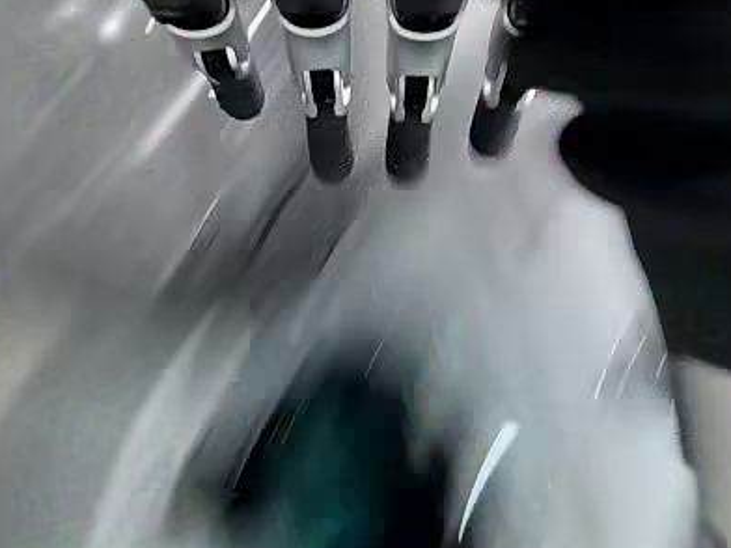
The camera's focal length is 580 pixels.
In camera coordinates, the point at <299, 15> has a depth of 13.0cm.
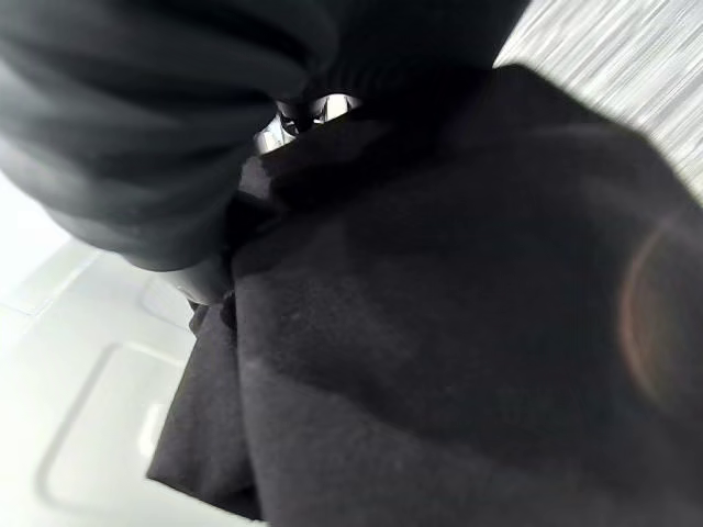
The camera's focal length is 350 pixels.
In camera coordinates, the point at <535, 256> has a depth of 9.6cm.
